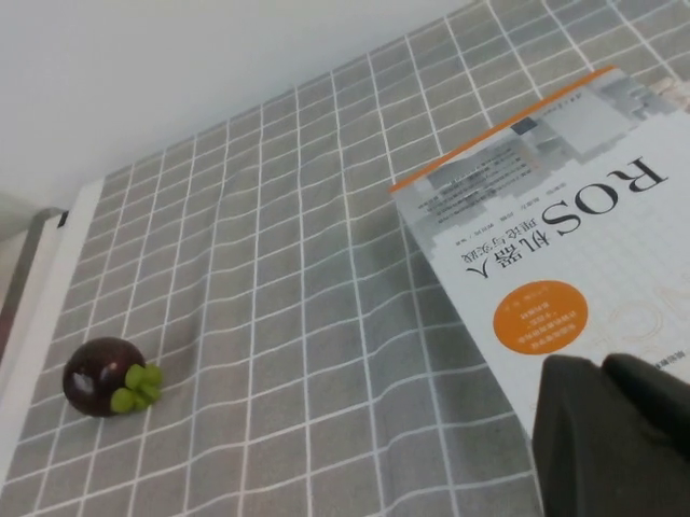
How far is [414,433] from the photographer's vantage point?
15.97 inches

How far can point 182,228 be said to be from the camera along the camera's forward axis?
27.93 inches

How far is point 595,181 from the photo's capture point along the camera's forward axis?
410mm

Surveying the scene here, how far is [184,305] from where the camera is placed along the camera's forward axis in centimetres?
61.6

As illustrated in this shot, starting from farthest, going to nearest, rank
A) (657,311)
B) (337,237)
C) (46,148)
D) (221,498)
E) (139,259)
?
1. (46,148)
2. (139,259)
3. (337,237)
4. (221,498)
5. (657,311)

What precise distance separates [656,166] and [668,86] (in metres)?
0.156

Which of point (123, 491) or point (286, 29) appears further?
point (286, 29)

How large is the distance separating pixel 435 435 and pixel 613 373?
0.307 meters

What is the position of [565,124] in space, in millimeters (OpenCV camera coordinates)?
(158, -100, 458)

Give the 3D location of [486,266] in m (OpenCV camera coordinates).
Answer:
(0.092, 0.000, 0.407)

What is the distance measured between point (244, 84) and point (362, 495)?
55.5cm

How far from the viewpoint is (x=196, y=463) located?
0.480 metres

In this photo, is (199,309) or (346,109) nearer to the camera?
(199,309)

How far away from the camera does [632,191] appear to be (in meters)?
0.392

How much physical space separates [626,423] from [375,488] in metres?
0.337

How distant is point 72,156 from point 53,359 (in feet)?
1.017

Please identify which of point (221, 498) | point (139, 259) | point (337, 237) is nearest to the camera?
point (221, 498)

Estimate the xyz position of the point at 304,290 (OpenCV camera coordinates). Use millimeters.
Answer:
(-29, 20, 551)

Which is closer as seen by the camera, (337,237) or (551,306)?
(551,306)

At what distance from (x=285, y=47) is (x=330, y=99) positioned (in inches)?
3.45

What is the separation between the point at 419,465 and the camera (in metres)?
0.390

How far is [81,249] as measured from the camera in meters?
0.788

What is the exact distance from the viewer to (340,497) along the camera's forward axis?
410mm
